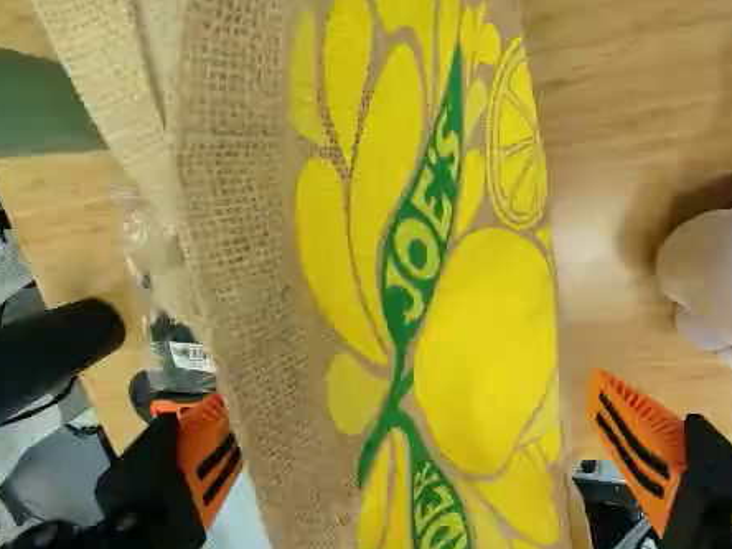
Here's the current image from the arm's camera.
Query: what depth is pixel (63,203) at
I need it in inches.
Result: 19.3 in
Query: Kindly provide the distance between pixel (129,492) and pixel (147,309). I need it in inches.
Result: 16.9 in
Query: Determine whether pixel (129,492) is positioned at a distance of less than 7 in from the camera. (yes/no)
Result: yes
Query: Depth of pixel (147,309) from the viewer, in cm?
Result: 49.7 cm
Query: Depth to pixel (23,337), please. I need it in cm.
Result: 42.6 cm
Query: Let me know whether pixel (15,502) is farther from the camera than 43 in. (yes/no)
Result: yes
